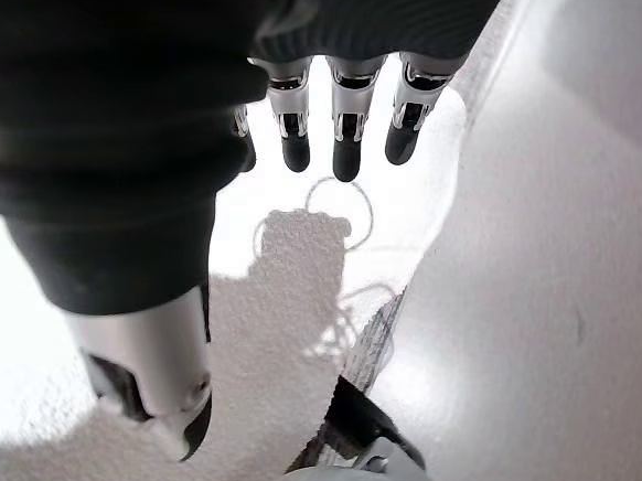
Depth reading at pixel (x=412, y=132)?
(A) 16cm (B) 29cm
A
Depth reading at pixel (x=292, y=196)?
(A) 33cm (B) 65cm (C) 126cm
A
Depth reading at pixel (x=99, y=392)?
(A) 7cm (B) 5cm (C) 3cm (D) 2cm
A
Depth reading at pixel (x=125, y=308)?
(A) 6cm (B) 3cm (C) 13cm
A
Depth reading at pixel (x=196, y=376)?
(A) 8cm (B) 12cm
A
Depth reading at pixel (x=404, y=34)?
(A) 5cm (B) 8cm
B
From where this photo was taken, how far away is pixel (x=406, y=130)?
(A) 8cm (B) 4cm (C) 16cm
C
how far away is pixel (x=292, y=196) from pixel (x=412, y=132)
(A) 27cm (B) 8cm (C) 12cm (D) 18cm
D
